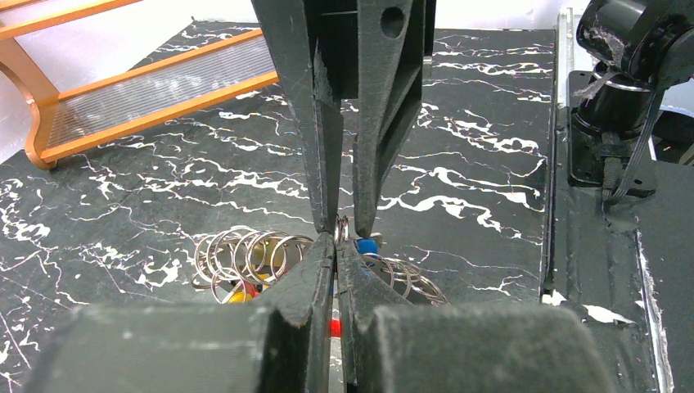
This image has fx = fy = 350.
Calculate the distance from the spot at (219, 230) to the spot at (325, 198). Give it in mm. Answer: It's about 258 millimetres.
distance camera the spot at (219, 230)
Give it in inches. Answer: 14.4 inches, roughly.
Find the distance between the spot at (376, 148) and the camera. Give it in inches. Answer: That's 5.1 inches.
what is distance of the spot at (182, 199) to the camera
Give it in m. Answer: I'd estimate 0.403 metres.
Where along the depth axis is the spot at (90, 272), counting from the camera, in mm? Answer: It's roughly 352 millimetres from the lens.
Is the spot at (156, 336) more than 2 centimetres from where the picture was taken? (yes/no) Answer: yes
